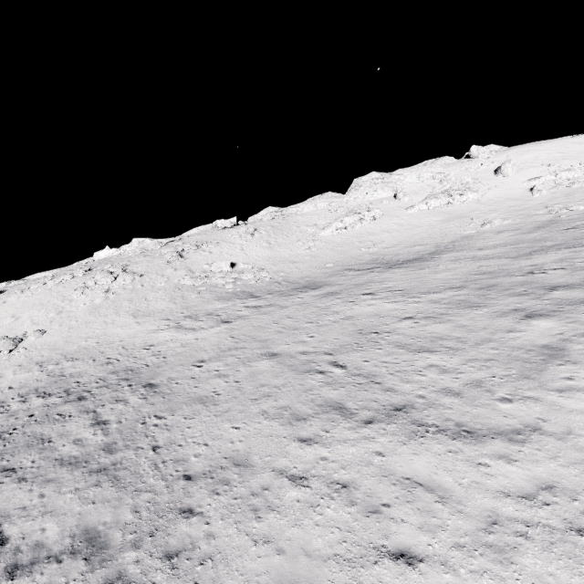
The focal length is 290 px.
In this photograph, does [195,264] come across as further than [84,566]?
Yes

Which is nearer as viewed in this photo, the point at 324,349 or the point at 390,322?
the point at 324,349

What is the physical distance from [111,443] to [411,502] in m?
11.0

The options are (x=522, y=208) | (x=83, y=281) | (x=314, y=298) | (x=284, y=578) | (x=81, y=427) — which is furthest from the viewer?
(x=522, y=208)

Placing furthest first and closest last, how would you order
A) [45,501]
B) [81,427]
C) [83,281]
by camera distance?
[83,281] > [81,427] > [45,501]

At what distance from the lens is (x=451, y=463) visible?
856 cm

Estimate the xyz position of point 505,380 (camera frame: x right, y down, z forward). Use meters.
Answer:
(8.25, 3.43, 11.26)

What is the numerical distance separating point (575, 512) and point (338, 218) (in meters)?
46.5

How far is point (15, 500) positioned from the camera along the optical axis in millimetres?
9562

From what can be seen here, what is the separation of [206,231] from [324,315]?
133 feet

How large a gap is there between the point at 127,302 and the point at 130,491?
2557 centimetres

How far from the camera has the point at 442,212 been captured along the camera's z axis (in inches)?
1842

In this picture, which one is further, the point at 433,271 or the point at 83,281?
the point at 83,281

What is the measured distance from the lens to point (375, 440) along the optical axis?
9.77 m

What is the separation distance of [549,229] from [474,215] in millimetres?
12306

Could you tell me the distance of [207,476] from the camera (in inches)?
369

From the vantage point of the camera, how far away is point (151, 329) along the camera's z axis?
82.4 ft

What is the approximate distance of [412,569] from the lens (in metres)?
6.36

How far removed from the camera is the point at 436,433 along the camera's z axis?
961 cm

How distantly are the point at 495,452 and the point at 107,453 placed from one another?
13.3 metres

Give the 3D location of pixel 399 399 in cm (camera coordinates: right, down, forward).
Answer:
(420, 420, 1143)

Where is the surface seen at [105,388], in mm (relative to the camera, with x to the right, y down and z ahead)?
(-10335, 5332, 16172)

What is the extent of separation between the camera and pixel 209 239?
157 ft
